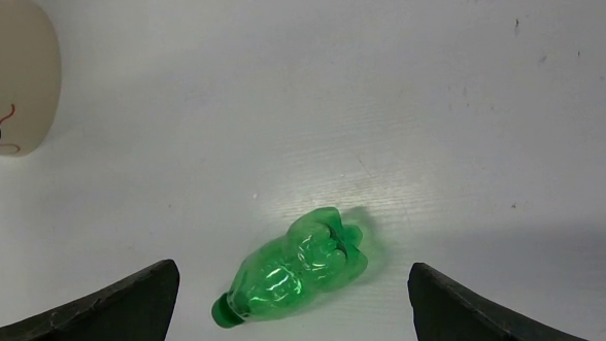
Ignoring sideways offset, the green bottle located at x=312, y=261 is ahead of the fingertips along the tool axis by 0.082 m.
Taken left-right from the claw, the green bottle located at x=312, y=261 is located 0.009 m right.
